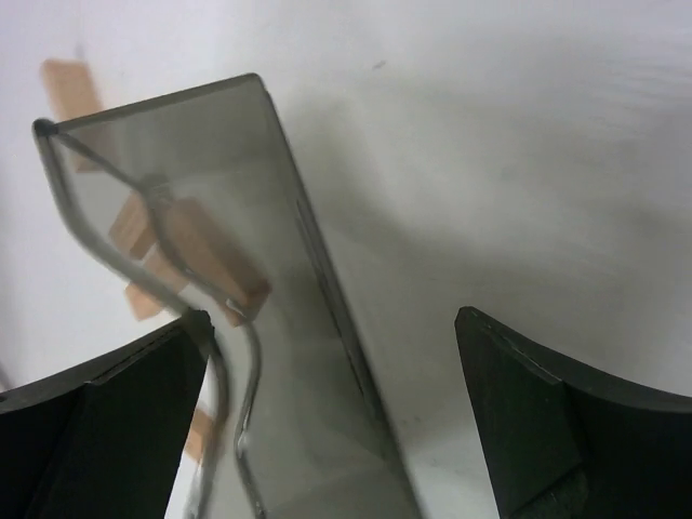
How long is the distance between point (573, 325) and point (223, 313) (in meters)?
0.164

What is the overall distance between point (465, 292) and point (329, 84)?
97mm

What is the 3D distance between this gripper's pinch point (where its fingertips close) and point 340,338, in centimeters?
4.8

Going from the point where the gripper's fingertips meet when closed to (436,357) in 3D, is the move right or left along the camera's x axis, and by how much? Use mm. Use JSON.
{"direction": "right", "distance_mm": 39}

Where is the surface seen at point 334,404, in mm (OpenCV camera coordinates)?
(-6, 67, 202)

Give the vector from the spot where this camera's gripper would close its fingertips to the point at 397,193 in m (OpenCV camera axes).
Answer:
(0.024, -0.045, 0.011)

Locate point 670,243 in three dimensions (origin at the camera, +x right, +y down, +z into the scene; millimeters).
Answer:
(86, -5, 112)

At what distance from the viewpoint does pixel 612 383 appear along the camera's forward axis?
0.080 m

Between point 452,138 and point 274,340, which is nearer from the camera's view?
point 452,138

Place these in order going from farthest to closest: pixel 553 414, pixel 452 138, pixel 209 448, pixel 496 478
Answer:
pixel 209 448 > pixel 452 138 > pixel 496 478 > pixel 553 414

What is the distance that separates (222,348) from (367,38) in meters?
0.168

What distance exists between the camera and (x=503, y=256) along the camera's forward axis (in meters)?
0.141

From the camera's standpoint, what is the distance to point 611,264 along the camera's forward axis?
12.2 cm

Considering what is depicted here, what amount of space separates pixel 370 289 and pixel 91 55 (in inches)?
10.14

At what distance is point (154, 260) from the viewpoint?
241 millimetres

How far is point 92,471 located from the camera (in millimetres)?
81

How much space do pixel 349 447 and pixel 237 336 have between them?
7.9 cm

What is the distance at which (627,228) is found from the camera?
0.118m

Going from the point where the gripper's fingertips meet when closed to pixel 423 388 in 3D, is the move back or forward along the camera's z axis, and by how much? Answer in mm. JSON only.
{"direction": "forward", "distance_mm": 22}

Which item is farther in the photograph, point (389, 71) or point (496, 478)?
point (389, 71)

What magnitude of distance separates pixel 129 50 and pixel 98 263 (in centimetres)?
17.1

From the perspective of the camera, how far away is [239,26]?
7.63 inches

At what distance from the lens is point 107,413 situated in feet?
0.281

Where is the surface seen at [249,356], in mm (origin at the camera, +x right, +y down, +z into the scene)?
(-52, 49, 222)

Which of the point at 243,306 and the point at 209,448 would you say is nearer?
the point at 243,306

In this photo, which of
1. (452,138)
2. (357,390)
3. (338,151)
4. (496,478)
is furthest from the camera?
(357,390)

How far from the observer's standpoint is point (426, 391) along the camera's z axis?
0.171 meters
